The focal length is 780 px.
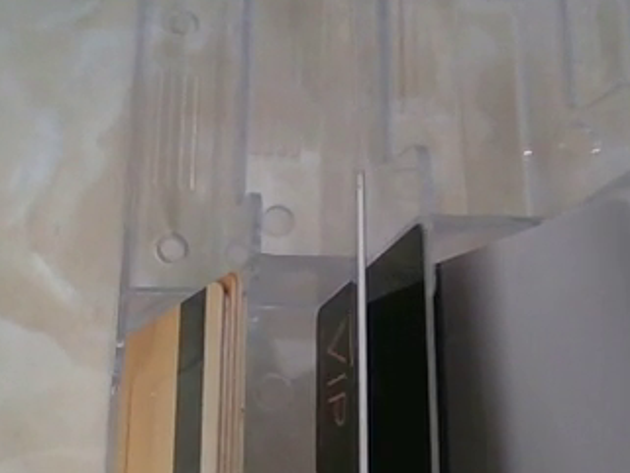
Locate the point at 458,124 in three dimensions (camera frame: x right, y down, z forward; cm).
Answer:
(3.8, -2.9, 20.9)

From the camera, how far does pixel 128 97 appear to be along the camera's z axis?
0.659 ft

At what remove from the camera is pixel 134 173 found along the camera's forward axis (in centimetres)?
19.4

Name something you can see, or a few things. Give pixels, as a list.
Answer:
- thin credit card [358,397]

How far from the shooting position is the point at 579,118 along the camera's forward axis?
0.214 metres

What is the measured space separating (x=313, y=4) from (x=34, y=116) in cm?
7.8

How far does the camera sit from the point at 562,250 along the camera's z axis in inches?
4.21

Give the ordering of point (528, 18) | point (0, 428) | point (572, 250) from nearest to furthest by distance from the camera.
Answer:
point (572, 250)
point (0, 428)
point (528, 18)

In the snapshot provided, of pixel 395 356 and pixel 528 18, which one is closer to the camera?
pixel 395 356

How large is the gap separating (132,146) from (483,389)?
0.118 metres

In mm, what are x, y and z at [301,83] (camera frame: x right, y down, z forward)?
(-3, -39, 208)

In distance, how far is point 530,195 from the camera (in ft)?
0.669

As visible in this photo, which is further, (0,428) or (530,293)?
(0,428)

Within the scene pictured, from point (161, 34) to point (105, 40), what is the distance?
1.4 cm

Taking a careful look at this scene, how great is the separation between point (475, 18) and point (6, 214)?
0.442 ft

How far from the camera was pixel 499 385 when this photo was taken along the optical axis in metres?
0.110

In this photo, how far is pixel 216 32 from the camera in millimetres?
210

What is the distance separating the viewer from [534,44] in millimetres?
221
